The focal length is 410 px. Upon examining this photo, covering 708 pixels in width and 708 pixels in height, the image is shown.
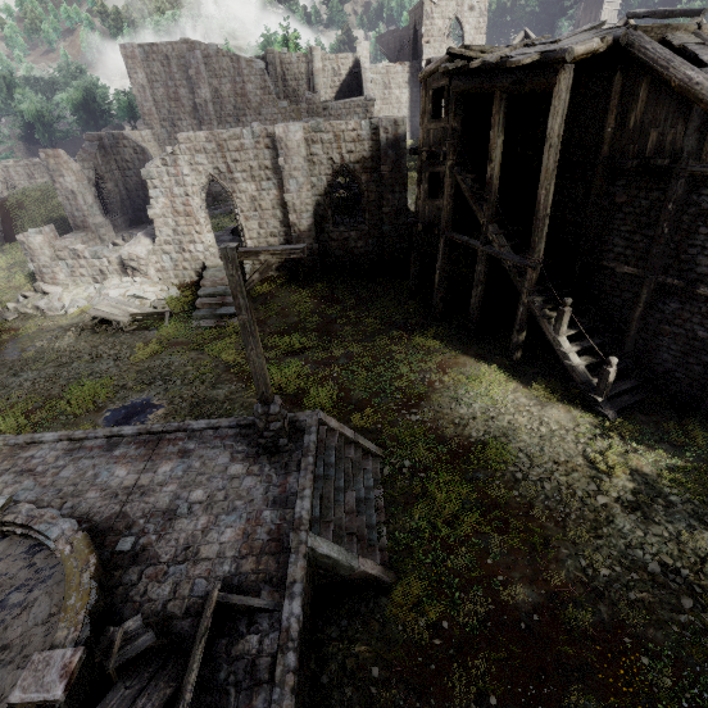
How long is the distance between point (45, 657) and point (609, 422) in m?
13.4

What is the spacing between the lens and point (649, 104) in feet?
35.7

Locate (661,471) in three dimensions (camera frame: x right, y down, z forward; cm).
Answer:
(780, 299, 994)

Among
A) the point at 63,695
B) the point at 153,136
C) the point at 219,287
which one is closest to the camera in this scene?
the point at 63,695

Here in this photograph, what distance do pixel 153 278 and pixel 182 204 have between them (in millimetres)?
4553

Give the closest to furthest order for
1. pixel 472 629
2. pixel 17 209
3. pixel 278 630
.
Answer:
pixel 278 630 < pixel 472 629 < pixel 17 209

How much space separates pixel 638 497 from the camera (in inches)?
374

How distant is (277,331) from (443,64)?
1246 centimetres

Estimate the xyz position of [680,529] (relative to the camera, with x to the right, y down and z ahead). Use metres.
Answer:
(7.26, 3.90, 8.65)

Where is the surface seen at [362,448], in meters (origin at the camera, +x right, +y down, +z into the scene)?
(0.25, 2.61, 11.20)

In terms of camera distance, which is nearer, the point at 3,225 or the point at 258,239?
the point at 258,239

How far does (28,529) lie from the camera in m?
7.76

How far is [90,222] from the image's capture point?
26.8m

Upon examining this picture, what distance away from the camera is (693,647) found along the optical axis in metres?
6.79

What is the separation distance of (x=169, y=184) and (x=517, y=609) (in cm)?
2300

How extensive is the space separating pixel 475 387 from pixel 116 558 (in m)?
10.6

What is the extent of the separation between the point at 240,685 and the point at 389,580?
335cm

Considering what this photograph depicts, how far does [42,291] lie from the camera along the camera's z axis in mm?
23367

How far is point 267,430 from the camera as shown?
31.2 feet

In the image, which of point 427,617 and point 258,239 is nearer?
point 427,617

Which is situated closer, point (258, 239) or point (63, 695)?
point (63, 695)

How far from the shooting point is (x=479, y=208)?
1466cm

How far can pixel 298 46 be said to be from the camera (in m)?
48.0
